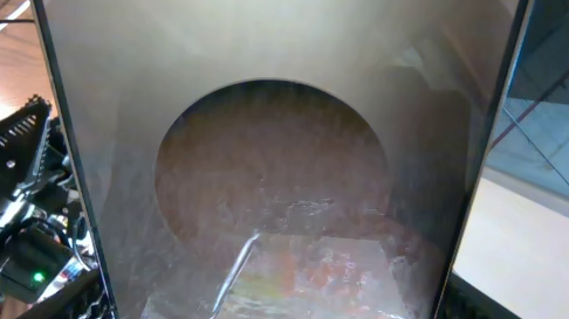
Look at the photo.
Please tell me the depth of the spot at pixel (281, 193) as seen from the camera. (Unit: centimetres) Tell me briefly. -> Roughly 7.6 cm.
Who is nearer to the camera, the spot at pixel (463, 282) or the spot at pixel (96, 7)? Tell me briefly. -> That would be the spot at pixel (96, 7).
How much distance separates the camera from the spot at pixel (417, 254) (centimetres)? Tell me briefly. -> It's roughly 8.2 cm from the lens.
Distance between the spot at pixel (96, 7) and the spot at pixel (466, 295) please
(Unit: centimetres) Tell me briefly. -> 9.2 cm or so.
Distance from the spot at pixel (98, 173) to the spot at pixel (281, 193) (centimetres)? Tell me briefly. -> 3.7 cm
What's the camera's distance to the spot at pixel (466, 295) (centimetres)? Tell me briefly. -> Roughly 8.3 cm.
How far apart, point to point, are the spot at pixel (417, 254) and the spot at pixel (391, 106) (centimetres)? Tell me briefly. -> Best guess: 3.4 cm.
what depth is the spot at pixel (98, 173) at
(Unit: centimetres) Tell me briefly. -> Depth: 7.6 cm.
